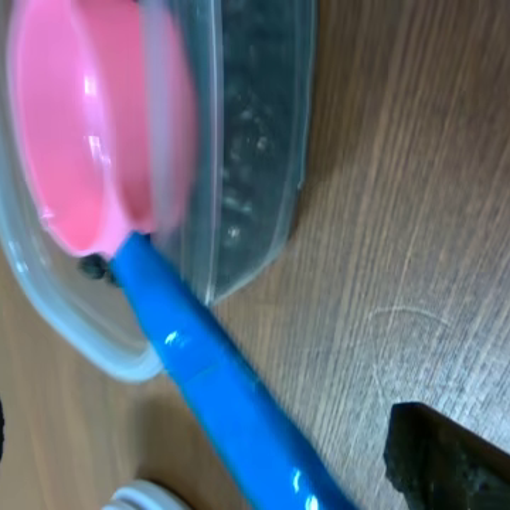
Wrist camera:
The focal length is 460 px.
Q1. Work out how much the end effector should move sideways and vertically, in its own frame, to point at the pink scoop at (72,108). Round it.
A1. 4 cm to the left; 5 cm up

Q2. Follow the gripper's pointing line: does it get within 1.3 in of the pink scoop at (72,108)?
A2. nope

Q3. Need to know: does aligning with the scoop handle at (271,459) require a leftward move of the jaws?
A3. nope

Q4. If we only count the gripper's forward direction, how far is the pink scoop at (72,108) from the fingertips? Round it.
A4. approx. 9 cm

